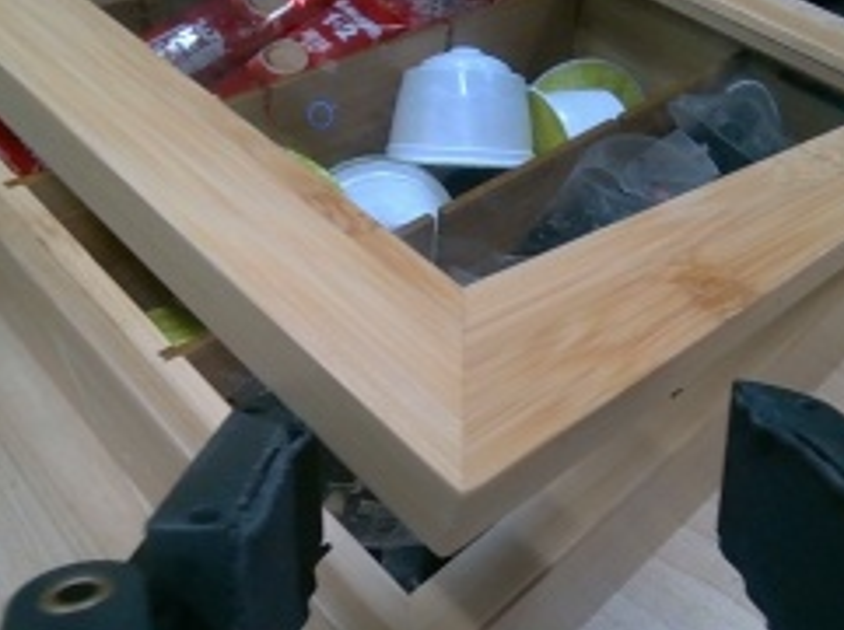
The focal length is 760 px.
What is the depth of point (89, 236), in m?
0.174
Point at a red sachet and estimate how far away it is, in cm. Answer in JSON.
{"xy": [243, 15], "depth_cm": 24.4}
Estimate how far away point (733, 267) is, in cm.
11.3
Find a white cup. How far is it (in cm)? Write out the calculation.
Location: (460, 120)
Edge pixels: (397, 106), (527, 106)
Span in pixels = 527 - 397 = 130 px
Real span: about 3.9 cm
Distance = focal length * real span / span in pixels = 760 * 3.9 / 130 = 22.8 cm
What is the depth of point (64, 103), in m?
0.116
